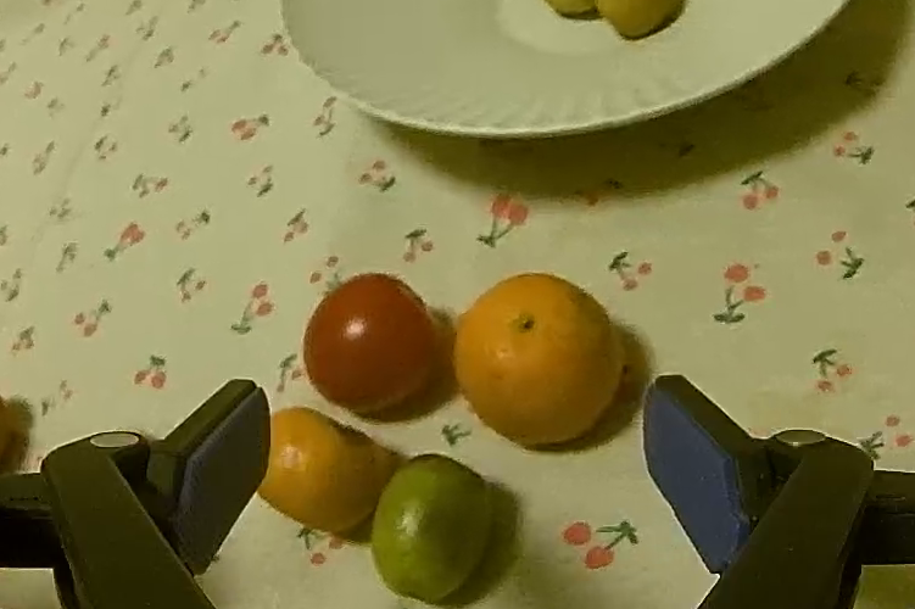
- how far apart the red tomato @ (372, 345) and the white plate @ (406, 4)
(Unit: meters)
= 0.15
- Does a 0.066 m opening suffice to grasp the red tomato across its width?
= Yes
- Order the large orange @ (541, 356) and the white plate by distance to the camera: which is closest?
= large orange
- Tell me if the large orange @ (541, 356) would slide into a 0.02 m opening without touching the sides.
= No
